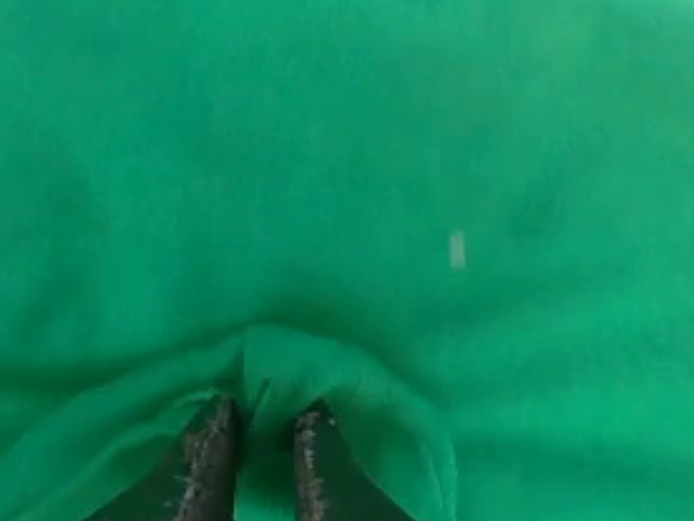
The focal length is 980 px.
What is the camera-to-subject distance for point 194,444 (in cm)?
12.5

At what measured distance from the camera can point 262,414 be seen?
0.482 feet

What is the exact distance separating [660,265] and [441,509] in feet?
0.167

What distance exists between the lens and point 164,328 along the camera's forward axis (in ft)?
0.479

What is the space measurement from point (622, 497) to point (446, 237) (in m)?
0.054

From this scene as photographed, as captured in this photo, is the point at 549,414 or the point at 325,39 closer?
the point at 325,39

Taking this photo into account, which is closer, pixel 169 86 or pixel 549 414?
pixel 169 86

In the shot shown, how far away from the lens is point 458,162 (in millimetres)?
137

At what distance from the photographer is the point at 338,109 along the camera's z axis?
134mm

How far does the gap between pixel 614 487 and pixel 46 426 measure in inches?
3.59

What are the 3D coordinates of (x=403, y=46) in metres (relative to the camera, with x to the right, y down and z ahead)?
(0.007, -0.028, 0.129)

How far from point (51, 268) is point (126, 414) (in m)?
0.025

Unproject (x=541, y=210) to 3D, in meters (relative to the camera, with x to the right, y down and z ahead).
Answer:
(0.027, -0.007, 0.140)

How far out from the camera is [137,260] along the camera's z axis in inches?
5.57

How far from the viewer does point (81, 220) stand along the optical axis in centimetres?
13.9

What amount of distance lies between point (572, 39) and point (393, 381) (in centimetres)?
5.6

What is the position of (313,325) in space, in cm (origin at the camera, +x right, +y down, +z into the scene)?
(-0.5, 1.0, 14.8)

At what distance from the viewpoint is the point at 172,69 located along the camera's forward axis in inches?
5.17

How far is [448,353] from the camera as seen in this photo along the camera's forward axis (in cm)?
15.0

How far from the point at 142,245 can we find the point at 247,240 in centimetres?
1.5
